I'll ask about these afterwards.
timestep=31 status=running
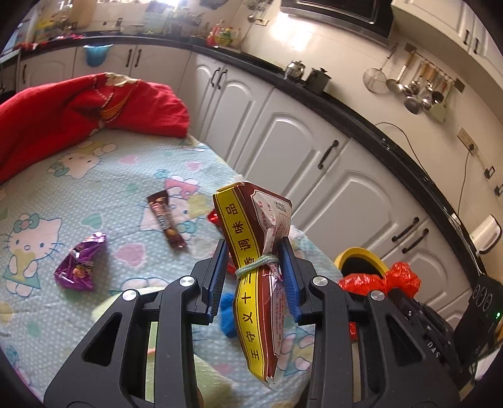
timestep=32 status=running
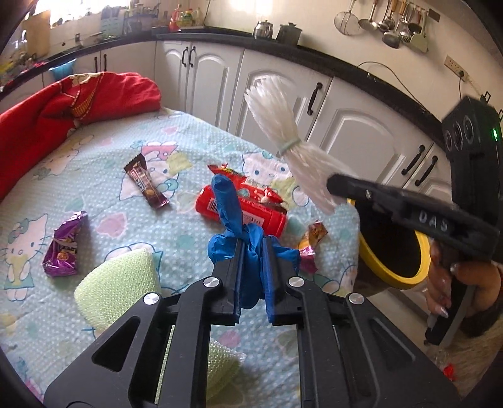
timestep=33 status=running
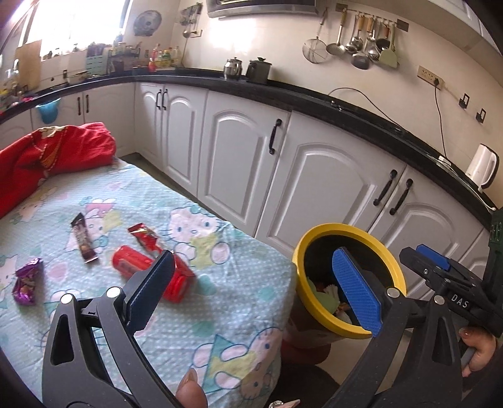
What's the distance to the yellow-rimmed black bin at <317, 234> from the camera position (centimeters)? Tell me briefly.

It's about 39.2 cm away.

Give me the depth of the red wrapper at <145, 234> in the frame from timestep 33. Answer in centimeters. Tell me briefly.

Its depth is about 22.0 cm.

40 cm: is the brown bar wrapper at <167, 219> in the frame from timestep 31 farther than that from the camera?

no

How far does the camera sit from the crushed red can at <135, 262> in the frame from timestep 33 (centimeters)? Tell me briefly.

Somewhere near 17.4 cm.

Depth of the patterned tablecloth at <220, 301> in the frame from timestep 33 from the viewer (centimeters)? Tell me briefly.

I'd estimate 19.1 cm.

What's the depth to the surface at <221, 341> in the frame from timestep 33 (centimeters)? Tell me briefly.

Close to 15.3 cm.

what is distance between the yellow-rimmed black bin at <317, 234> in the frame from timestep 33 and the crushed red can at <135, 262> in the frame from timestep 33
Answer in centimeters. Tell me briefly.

It's about 34.4 cm.

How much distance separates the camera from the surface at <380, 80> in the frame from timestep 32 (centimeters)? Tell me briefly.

About 73.3 cm from the camera.

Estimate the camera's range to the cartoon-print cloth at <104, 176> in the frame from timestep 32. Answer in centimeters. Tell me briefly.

19.9 cm or so.

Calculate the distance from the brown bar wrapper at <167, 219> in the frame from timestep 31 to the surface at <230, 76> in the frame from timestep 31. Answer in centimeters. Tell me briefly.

I'd say 94.0 cm.

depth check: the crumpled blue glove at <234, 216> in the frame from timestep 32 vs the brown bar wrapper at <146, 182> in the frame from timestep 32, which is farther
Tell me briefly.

The brown bar wrapper is deeper.

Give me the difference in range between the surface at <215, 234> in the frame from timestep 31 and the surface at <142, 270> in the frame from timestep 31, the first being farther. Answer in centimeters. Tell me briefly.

My estimate is 7.8 cm.

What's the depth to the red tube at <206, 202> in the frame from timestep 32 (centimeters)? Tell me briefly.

Approximately 18.7 cm.

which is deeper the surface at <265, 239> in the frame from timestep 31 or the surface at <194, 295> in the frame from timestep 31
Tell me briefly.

The surface at <265, 239> in the frame from timestep 31 is deeper.

